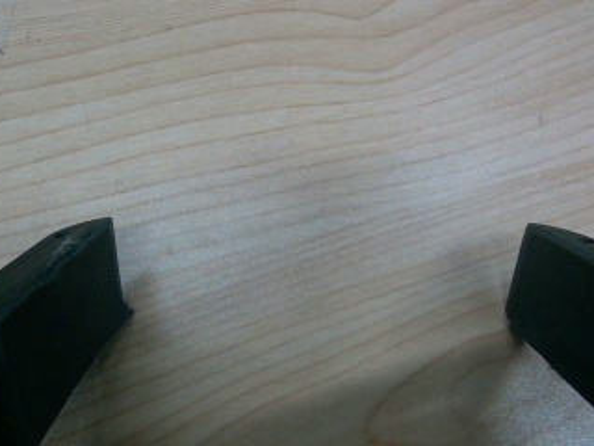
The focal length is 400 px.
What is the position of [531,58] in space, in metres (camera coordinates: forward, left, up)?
(0.136, -0.077, 0.054)

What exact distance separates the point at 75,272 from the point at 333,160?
0.240ft

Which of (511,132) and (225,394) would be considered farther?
(511,132)

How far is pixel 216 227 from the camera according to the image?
0.346 feet

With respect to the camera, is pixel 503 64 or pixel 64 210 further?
pixel 503 64

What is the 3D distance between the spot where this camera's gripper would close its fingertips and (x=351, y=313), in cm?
2.3

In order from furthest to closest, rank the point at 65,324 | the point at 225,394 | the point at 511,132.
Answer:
1. the point at 511,132
2. the point at 225,394
3. the point at 65,324

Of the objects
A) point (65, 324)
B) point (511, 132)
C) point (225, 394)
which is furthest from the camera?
point (511, 132)

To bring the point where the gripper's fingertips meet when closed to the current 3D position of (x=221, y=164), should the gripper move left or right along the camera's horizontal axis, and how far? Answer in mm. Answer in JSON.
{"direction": "left", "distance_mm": 25}

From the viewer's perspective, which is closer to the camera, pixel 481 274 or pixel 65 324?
pixel 65 324

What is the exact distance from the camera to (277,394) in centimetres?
9.0

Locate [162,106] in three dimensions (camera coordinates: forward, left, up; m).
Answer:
(0.120, 0.041, 0.035)

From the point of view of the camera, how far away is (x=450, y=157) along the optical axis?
0.118 metres

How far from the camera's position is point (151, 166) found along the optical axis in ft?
0.367

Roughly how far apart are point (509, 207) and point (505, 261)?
0.053 ft

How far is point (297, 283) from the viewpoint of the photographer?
0.329 feet

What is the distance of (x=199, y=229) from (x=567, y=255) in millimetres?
80

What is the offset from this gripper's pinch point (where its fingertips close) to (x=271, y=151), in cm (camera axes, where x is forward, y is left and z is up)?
(0.2, 1.1, 2.8)

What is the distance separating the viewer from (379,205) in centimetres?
11.0

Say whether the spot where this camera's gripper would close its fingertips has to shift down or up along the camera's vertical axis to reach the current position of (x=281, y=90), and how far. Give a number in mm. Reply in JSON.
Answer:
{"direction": "up", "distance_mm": 49}

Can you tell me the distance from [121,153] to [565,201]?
12.5 centimetres

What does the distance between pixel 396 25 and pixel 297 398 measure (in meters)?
0.123

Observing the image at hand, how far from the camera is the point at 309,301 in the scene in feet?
0.323

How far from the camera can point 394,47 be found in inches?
5.33

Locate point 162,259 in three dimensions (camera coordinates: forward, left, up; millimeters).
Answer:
(101, 34, -9)

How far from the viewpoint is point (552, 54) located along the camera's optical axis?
0.137 m

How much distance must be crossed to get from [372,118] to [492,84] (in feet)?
0.138
